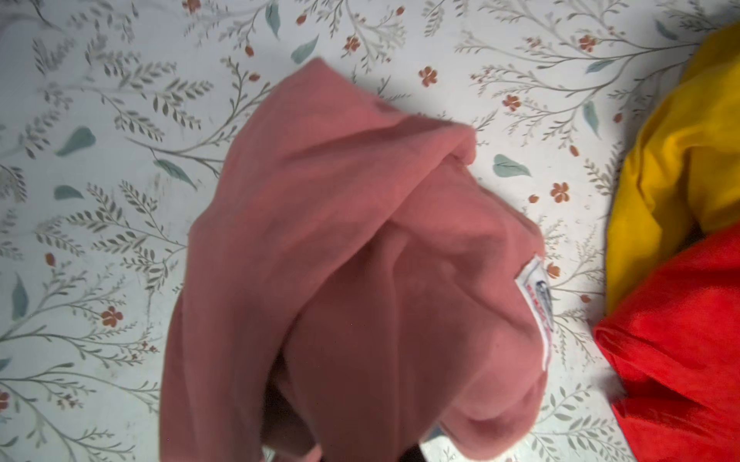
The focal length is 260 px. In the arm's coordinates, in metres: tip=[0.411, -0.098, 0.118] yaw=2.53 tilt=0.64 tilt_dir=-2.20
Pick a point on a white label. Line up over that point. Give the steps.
White label: pixel (533, 283)
Going straight down, the gripper lands at: (365, 328)
Offset right in the image ≈ 0.105 m
Offset up in the image ≈ 0.032 m
Image right, in the arm's axes = (cos(yaw), sin(yaw)) = (cos(2.53), sin(2.53)) = (-0.819, 0.574)
Image up, in the arm's axes = (-sin(yaw), cos(yaw)) = (-0.574, -0.819)
Move = offset right · image right + offset up · image up = 0.105 · (-0.819, 0.574) + 0.032 · (-0.574, -0.819) = (-0.104, 0.034) m
Target = tip + move = (0.411, -0.098) + (-0.104, 0.034) = (0.307, -0.064) m
Distance to move = √((-0.104)² + 0.034²) = 0.109 m
Lined up to begin with (within 0.02 m)? 0.109 ≥ 0.02, so no
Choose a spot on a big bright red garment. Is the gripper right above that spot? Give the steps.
Big bright red garment: pixel (669, 337)
Going straight down, the gripper lands at: (365, 328)
Offset right in the image ≈ 0.196 m
Offset up in the image ≈ -0.002 m
Image right, in the arm's axes = (cos(yaw), sin(yaw)) = (cos(2.53), sin(2.53)) = (-0.819, 0.574)
Image up, in the arm's axes = (-sin(yaw), cos(yaw)) = (-0.574, -0.819)
Move = offset right · image right + offset up · image up = 0.196 · (-0.819, 0.574) + (-0.002) · (-0.574, -0.819) = (-0.159, 0.114) m
Target = tip + move = (0.411, -0.098) + (-0.159, 0.114) = (0.252, 0.016) m
Distance to move = √((-0.159)² + 0.114²) = 0.196 m
Lined up (within 0.02 m)? 0.196 ≥ 0.02, so no
